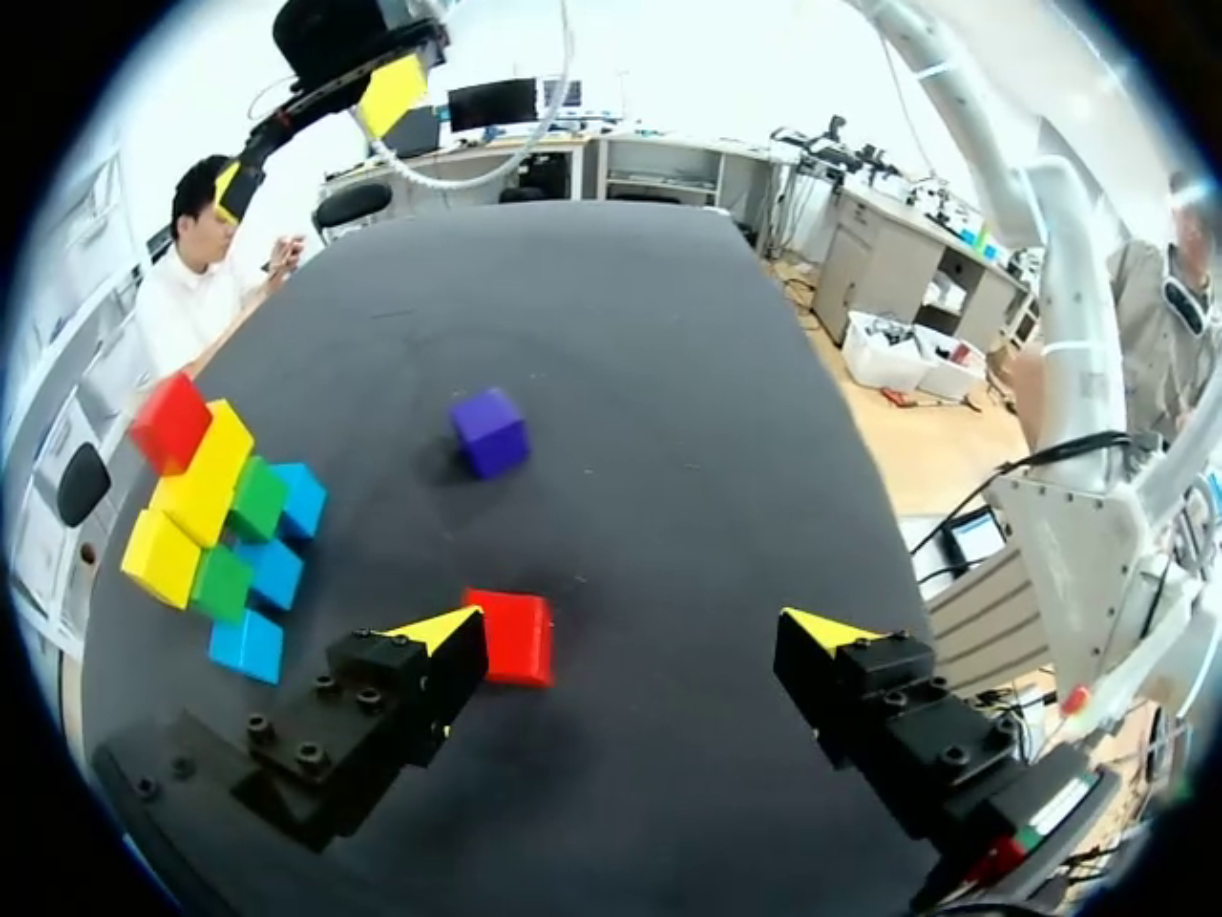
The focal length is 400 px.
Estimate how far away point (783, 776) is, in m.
0.12
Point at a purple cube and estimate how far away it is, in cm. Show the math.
Position in the image: (489, 425)
Edges: (464, 445), (522, 418)
Size in the image = sqrt((522 - 464)**2 + (445 - 418)**2) = 64 px
Actual size ~ 3.1 cm
Depth = focal length * actual size / size in the image = 400 * 3.1 / 64 = 19.4 cm
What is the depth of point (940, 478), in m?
1.27
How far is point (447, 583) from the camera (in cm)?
16.8
